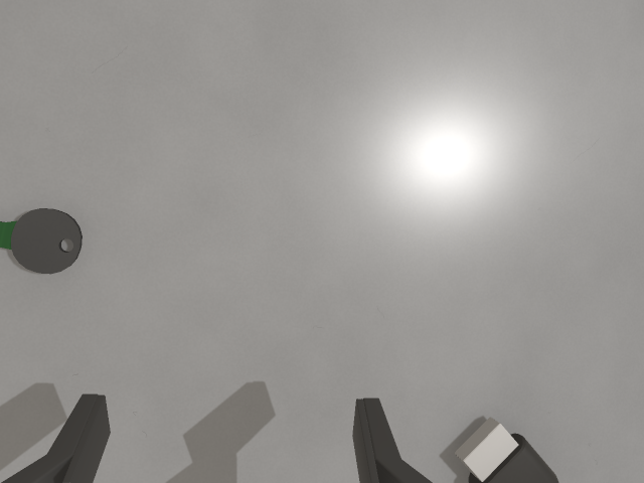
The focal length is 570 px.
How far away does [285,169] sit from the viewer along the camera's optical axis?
0.592ft

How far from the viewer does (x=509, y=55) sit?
19.8 cm

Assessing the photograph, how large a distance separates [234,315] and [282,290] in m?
0.02

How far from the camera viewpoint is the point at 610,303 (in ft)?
0.71

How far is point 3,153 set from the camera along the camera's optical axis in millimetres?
158

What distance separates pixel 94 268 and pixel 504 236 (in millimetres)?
136

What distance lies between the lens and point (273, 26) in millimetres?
177

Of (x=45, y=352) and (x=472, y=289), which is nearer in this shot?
(x=45, y=352)

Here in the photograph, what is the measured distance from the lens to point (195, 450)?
0.585 feet

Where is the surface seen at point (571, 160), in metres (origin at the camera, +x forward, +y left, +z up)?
(0.207, -0.087, 0.028)

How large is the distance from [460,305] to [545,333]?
0.115 feet

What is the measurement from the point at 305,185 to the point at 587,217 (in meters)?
0.10

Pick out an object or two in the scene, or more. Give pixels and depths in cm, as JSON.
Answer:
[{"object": "plug", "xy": [502, 457], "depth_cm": 19.7}, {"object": "key", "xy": [20, 235], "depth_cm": 15.7}]

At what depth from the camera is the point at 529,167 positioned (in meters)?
0.20

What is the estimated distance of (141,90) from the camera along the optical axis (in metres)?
0.17

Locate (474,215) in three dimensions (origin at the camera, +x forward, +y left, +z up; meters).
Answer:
(0.199, -0.051, 0.009)
